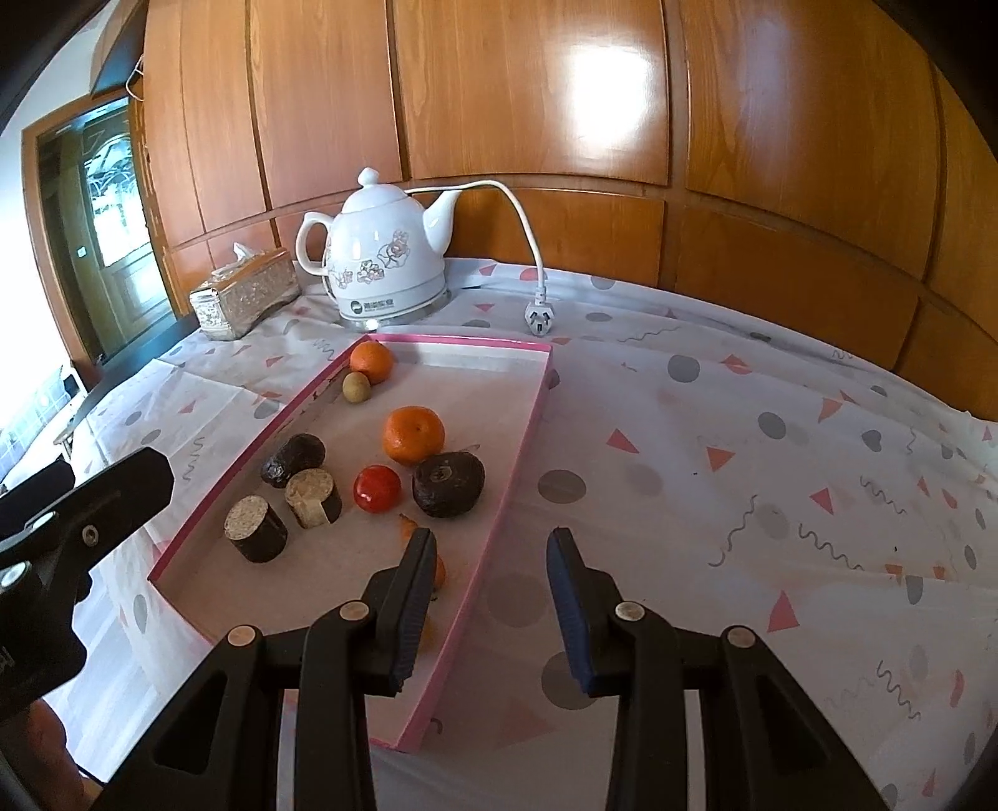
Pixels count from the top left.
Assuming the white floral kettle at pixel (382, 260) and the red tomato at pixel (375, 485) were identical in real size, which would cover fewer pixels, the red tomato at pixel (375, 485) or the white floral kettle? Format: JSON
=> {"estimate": "the white floral kettle"}
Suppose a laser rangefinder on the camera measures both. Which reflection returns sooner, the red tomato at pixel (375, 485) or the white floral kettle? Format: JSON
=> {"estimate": "the red tomato"}
